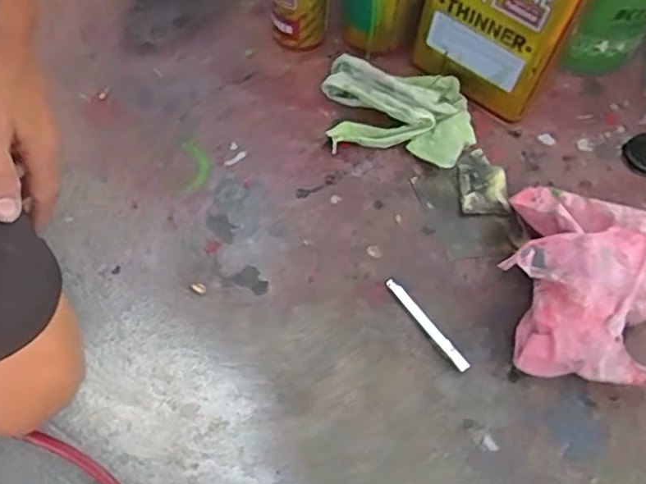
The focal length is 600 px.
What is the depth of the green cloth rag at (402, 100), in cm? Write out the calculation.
Opposite edges: (322, 92), (468, 112)
Physical size ≈ 17.5 cm
Size in the image = √((468 - 322)² + (112 - 92)²) = 147 px
Depth = focal length · physical size / size in the image = 600 · 17.5 / 147 = 71.4 cm
